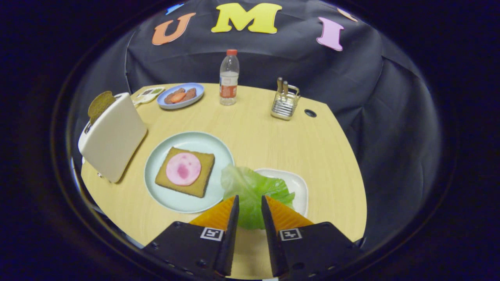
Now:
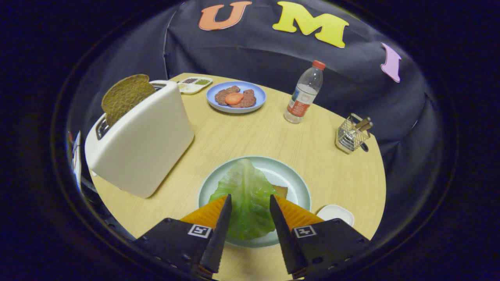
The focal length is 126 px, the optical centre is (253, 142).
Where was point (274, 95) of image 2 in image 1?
[213, 87]
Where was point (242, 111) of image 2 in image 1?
[183, 104]
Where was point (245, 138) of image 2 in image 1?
[184, 124]
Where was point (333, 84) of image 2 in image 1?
[272, 67]
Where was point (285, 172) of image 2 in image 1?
[211, 141]
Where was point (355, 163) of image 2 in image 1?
[298, 128]
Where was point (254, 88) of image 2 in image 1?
[196, 86]
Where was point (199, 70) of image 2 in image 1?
[155, 81]
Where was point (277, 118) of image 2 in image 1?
[214, 104]
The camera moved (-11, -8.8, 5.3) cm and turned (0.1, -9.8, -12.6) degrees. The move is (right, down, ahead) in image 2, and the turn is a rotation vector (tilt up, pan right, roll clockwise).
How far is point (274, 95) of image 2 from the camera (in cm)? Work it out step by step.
In image 1: (213, 87)
Lens distortion: too large to triangulate
Depth by eye ≈ 48.7 cm
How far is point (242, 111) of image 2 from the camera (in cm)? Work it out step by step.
In image 1: (183, 104)
Lens distortion: too large to triangulate
Depth by eye ≈ 34.2 cm
